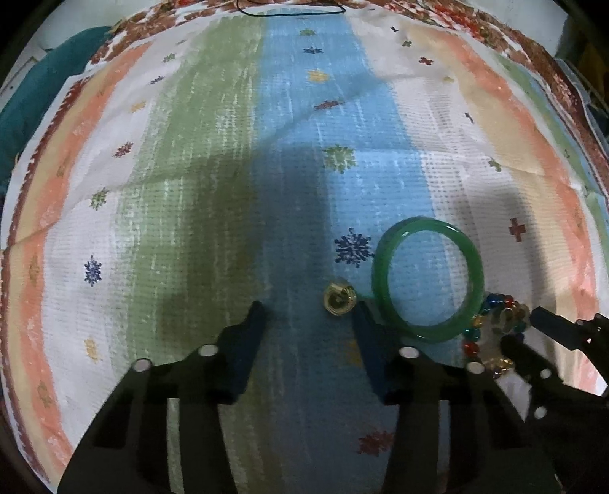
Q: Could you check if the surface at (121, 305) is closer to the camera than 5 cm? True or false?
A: false
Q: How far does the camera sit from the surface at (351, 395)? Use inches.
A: The camera is 4 in from the surface at (351, 395).
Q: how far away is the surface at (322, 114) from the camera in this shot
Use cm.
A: 15 cm.
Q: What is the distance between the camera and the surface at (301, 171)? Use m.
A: The surface at (301, 171) sits about 0.14 m away.
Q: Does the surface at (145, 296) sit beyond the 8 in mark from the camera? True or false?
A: false
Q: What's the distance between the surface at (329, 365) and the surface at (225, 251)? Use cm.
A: Looks like 8 cm.
